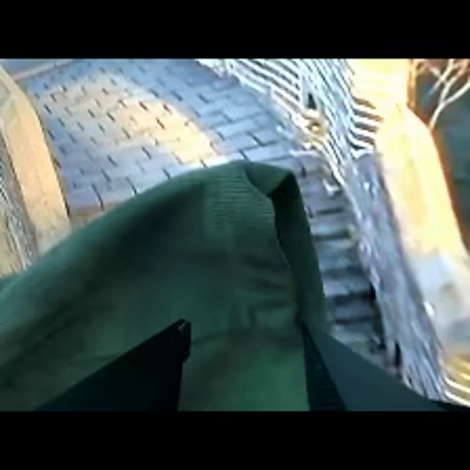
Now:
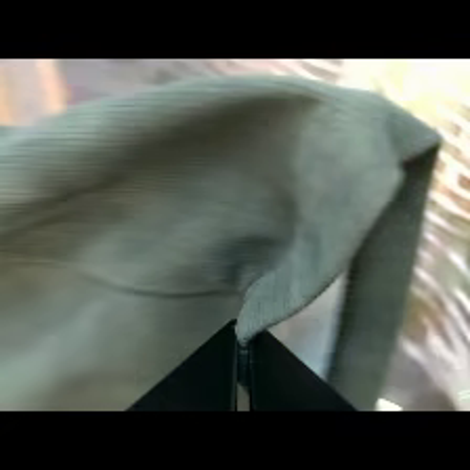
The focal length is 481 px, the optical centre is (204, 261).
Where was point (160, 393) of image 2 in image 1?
on the gripper
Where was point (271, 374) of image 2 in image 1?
on the gripper
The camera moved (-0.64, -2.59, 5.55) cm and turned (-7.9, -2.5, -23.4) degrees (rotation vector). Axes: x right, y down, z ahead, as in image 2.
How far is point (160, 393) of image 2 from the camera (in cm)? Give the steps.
Same point in image 1: it moves with the camera, so can't triangulate
Depth ≈ 11.0 cm
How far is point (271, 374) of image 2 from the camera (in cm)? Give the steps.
Same point in image 1: it moves with the camera, so can't triangulate
Depth ≈ 12.1 cm
